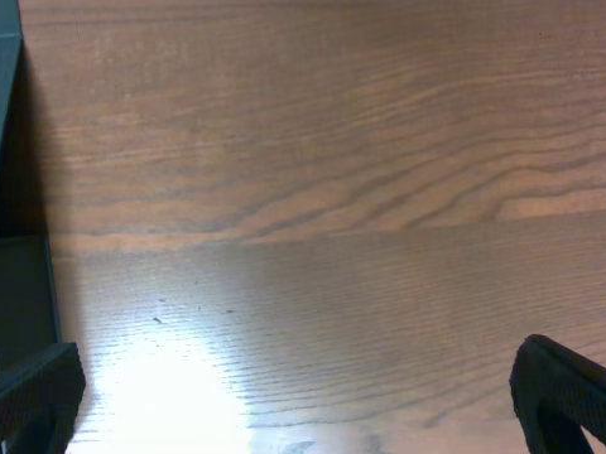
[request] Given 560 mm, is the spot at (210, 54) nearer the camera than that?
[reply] yep
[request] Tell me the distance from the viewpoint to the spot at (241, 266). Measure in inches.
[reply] 13.7 in.
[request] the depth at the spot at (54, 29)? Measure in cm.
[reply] 32.2 cm from the camera.
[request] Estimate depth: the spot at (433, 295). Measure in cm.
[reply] Its depth is about 36.5 cm.
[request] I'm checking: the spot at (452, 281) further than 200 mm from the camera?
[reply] yep
